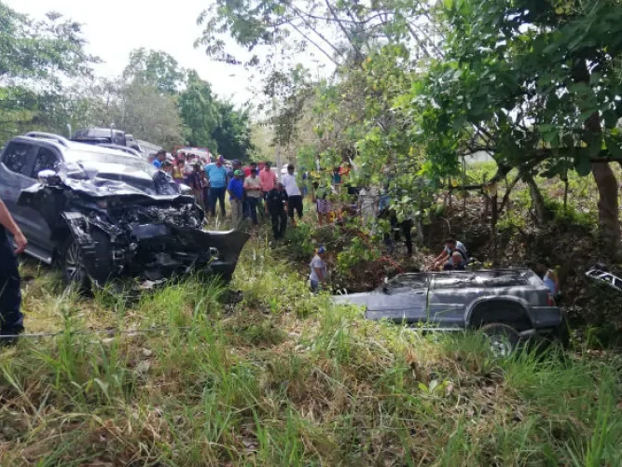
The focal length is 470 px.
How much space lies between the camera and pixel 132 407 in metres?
2.47

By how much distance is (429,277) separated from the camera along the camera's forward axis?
3.70m

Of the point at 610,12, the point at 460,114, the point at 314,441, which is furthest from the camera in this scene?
the point at 460,114

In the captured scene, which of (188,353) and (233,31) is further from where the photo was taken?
(233,31)

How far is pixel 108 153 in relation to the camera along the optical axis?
467 cm

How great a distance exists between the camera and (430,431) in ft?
8.05

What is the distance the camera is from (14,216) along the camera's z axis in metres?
4.07

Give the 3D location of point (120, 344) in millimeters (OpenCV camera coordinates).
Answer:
(-1192, 692, 2897)

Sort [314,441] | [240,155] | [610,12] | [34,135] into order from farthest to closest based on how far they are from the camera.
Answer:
[240,155]
[34,135]
[610,12]
[314,441]

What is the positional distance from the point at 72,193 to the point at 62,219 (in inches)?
9.6

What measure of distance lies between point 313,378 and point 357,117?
11.1ft

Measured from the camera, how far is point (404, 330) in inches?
134

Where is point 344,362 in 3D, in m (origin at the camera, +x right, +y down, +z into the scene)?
(0.21, 0.81, 2.98)

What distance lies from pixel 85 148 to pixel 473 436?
13.4 ft

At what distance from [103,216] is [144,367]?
1946mm

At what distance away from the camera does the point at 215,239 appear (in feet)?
14.4

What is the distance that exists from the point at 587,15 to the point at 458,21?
3.08 ft

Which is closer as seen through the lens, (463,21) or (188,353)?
(188,353)

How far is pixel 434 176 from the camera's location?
3.87 metres

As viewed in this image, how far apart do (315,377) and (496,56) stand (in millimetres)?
2556

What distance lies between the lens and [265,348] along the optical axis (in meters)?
3.16

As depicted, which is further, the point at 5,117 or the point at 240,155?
the point at 240,155

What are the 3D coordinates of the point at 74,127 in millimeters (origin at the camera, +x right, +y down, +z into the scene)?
(-1941, -867, 3773)
